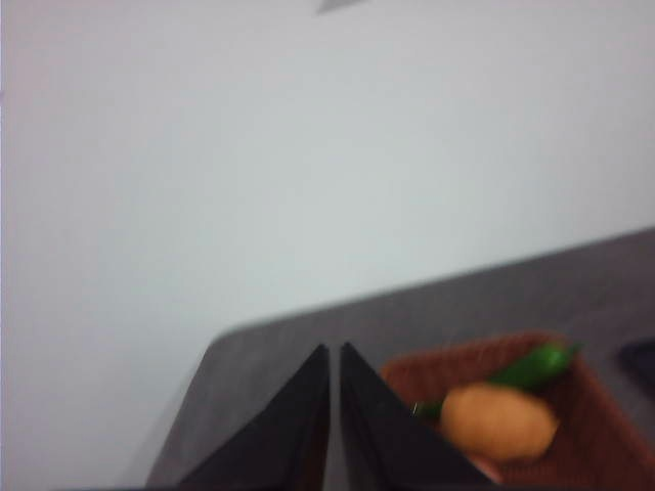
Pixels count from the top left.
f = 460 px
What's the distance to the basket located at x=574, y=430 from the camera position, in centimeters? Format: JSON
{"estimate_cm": 41.6}
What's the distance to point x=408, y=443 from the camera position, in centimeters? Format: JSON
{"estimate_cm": 7.7}
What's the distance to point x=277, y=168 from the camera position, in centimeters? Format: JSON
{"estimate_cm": 73.4}
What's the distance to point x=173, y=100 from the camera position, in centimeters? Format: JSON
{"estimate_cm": 69.9}
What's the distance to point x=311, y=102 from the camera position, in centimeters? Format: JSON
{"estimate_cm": 70.7}
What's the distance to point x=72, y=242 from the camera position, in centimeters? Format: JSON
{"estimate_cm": 75.8}
